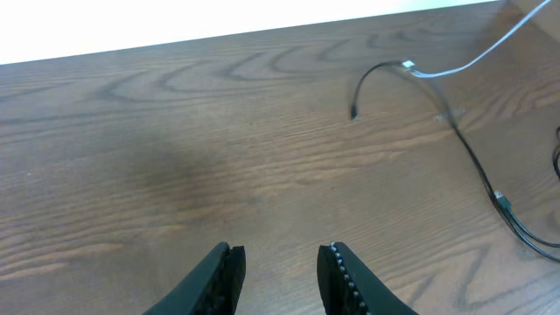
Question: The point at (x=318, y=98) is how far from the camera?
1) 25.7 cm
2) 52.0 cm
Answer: 2

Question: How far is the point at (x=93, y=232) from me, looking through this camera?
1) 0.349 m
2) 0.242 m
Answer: 1

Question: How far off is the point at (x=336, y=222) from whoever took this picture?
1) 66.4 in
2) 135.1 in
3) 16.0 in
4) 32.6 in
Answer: 3

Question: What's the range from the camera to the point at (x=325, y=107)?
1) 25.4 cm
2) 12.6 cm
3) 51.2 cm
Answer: 3

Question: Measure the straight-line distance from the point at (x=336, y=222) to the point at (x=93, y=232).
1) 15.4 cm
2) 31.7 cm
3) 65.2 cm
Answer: 2

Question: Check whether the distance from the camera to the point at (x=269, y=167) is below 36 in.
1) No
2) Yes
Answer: 2

